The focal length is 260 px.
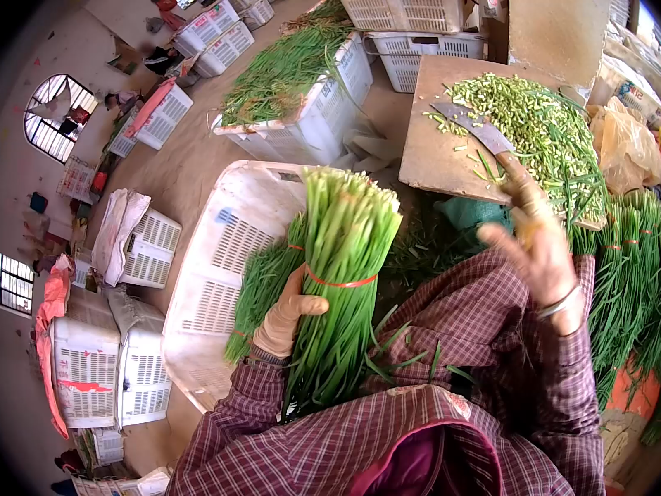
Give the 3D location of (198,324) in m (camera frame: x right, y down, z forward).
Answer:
(-0.431, 0.247, 0.723)

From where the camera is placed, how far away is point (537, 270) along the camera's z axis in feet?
0.594

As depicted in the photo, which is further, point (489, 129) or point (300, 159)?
point (300, 159)

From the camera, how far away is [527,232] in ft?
0.627

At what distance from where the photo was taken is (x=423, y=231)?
0.751 metres

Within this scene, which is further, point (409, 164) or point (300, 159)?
point (300, 159)

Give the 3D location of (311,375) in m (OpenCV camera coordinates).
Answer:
(-0.027, 0.174, 0.318)

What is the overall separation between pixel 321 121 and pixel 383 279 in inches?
22.35

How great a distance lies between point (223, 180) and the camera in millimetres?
710

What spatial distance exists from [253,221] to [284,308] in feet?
2.097

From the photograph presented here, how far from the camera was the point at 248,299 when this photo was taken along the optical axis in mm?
850

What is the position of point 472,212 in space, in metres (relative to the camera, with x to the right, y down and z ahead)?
(0.305, -0.078, 0.484)

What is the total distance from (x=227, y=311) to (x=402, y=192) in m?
0.736

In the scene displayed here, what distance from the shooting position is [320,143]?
0.804 metres

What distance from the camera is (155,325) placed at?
37.08 inches

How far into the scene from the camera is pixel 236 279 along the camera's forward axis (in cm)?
84.4

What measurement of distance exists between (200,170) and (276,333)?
152.4 cm

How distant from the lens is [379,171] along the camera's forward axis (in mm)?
844

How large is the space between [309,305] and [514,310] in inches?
11.65

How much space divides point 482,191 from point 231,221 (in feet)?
2.337
